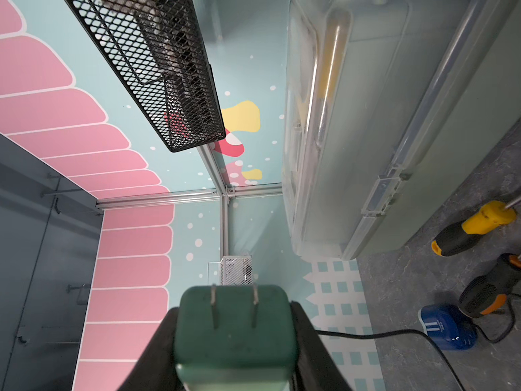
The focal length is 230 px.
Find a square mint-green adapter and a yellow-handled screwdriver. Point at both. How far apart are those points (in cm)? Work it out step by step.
Square mint-green adapter: at (236, 350), depth ≈ 7.3 cm
Yellow-handled screwdriver: at (461, 234), depth ≈ 29.0 cm
Difference across the image ≈ 29.3 cm
Depth difference = 29.0 − 7.3 = 21.7 cm
Straight-line distance = √(difference across the image² + depth difference²) = √(29.3² + 21.7²) = 36.5 cm
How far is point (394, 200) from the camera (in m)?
0.31
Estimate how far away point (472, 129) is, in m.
0.24
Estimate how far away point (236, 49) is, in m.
0.41
